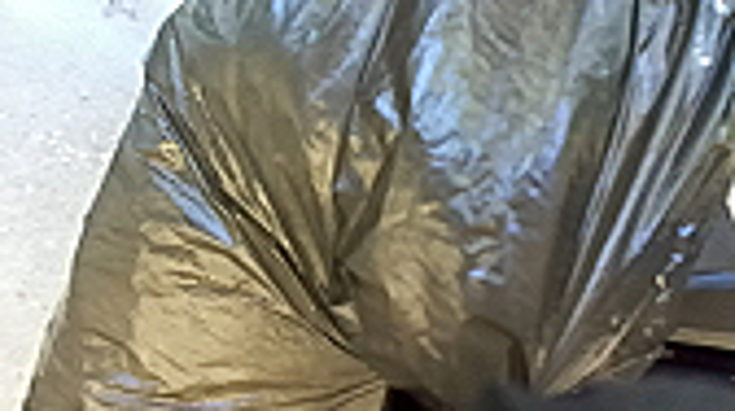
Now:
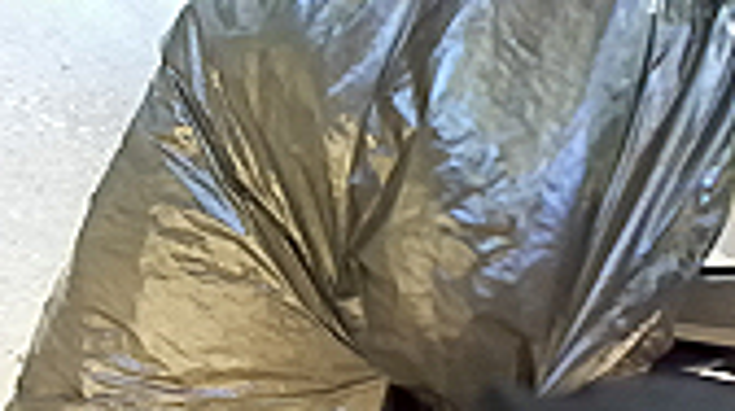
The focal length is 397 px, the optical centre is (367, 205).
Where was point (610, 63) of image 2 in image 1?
[582, 47]
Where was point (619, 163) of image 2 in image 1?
[599, 151]
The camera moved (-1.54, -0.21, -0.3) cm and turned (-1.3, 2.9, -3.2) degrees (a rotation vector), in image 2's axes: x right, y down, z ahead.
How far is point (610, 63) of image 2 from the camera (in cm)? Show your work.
Same point in image 1: (582, 47)
Lens distortion: small
Corrected for the turn = (582, 47) rotated by (1.3, -2.9, 3.2) degrees = (567, 52)
Disparity in x = 567 - 610 = -43 px
Pixels from centre = 567 - 367 = 200 px
Depth = (focal length * move right - pixels from centre * move ahead) / disparity = (397 * (-1.54) - 200 * (-0.3)) / (-43) = (-611.38 - (-60)) / (-43) = -551.38 / (-43) = 12.8 cm
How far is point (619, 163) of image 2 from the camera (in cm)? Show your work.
Same point in image 1: (599, 151)
Lens distortion: small
Corrected for the turn = (599, 151) rotated by (1.3, -2.9, 3.2) degrees = (576, 156)
Disparity in x = 576 - 619 = -43 px
Pixels from centre = 576 - 367 = 209 px
Depth = (focal length * move right - pixels from centre * move ahead) / disparity = (397 * (-1.54) - 209 * (-0.3)) / (-43) = (-611.38 - (-62.7)) / (-43) = -548.68 / (-43) = 12.8 cm
